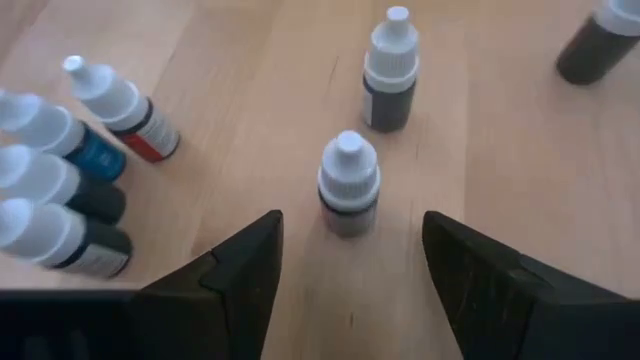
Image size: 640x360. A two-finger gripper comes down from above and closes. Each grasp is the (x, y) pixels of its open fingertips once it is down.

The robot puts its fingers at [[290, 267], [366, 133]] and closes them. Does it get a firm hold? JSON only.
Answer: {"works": true}

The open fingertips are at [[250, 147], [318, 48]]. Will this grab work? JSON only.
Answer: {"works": false, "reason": "misses"}

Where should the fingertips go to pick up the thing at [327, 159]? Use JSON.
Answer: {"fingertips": [[286, 204], [410, 203]]}

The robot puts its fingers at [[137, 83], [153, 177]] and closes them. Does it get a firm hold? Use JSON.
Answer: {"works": true}

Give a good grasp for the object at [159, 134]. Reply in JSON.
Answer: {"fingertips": [[136, 76], [148, 190]]}

